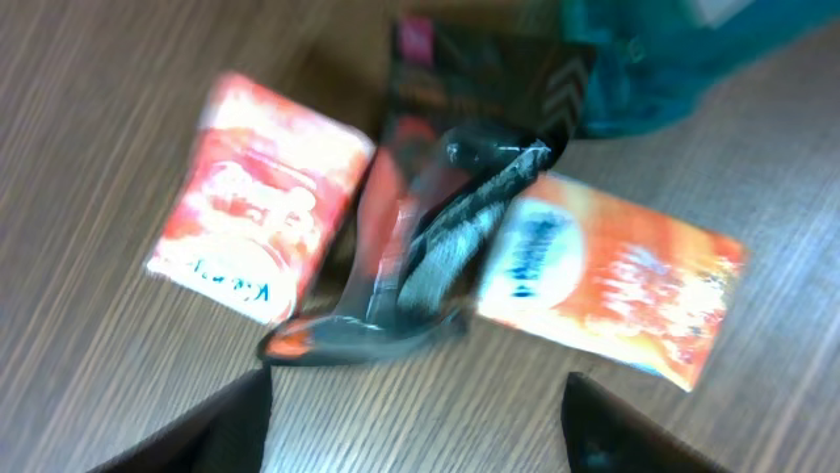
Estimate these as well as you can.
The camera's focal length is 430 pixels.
Prompt: what correction lines the end effector up with the crinkled snack bag at [281, 158]? horizontal and vertical
(Unit: cm)
Response: 4.5 centimetres left and 3.6 centimetres up

Prompt: Could you estimate how far the crinkled snack bag at [281, 158] is from the camera in cm?
Response: ~14.0 centimetres

